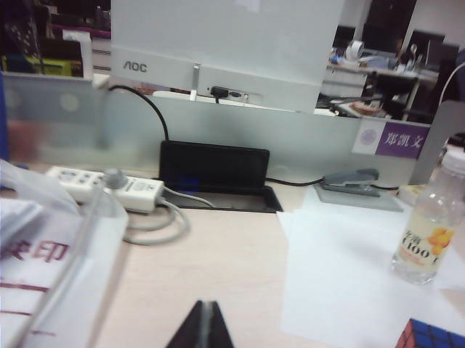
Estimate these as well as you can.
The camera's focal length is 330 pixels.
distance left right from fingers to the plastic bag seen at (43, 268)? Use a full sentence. Seen from the wrist camera, the plastic bag seen at (43, 268) is offset from the fingertips by 21.5 centimetres left.
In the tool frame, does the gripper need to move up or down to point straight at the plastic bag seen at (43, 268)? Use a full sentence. To aim directly at the plastic bag seen at (43, 268), the end effector must shift, in its own frame, down.
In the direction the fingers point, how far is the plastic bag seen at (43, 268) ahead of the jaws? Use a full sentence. Along the tool axis, the plastic bag seen at (43, 268) sits beyond the tool tip by 21.2 centimetres.
